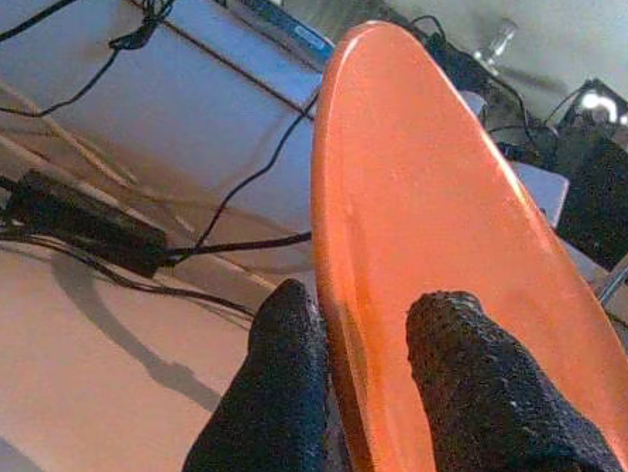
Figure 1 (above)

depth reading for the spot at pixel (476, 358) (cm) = 8
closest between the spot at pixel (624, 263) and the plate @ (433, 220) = plate @ (433, 220)
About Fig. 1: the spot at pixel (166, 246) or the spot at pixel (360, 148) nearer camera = spot at pixel (360, 148)
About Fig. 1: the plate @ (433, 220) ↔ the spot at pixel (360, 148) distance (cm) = 5
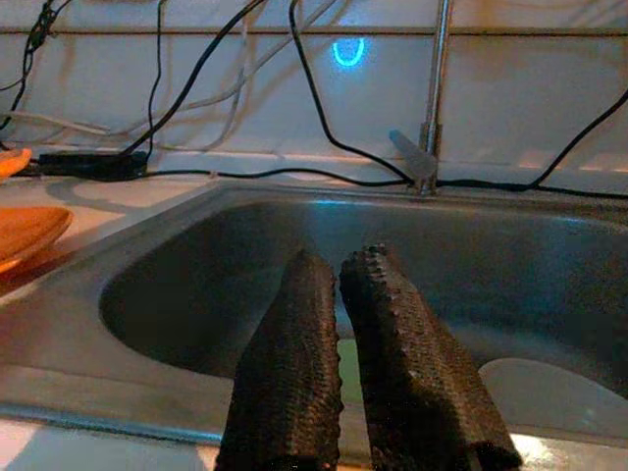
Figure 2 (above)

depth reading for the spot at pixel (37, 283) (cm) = 22
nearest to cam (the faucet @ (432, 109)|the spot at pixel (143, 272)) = spot at pixel (143, 272)
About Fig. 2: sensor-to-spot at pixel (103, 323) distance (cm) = 19
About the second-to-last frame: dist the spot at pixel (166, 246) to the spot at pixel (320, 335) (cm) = 45
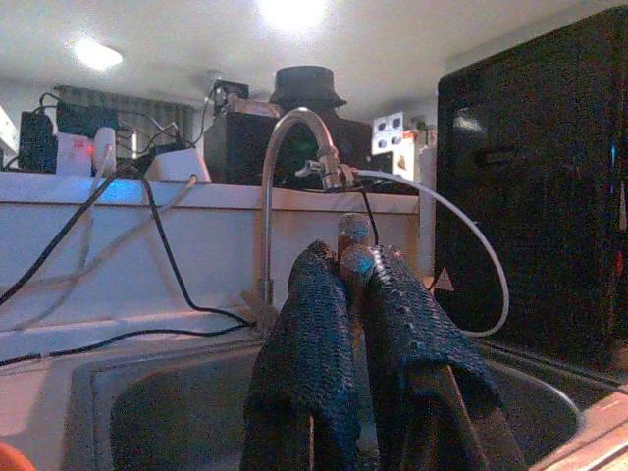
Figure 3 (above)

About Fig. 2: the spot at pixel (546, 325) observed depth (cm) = 45
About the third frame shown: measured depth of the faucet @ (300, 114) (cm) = 52
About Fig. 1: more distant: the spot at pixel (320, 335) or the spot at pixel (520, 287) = spot at pixel (520, 287)
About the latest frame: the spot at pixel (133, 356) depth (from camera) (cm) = 51
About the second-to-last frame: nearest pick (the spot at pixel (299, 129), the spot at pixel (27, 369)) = spot at pixel (27, 369)
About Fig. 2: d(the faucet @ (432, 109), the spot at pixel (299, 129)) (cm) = 19
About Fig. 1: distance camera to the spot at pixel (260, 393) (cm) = 7
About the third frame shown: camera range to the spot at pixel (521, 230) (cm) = 59
